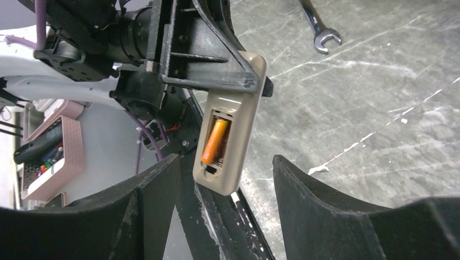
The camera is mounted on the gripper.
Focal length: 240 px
Is the gripper currently to the right of the remote at (242,127), so that it must move left? Yes or no?

no

How far in front of the end effector tip, along its axis, is the remote at (242,127), in centimetres? No need to be exact.

5 centimeters

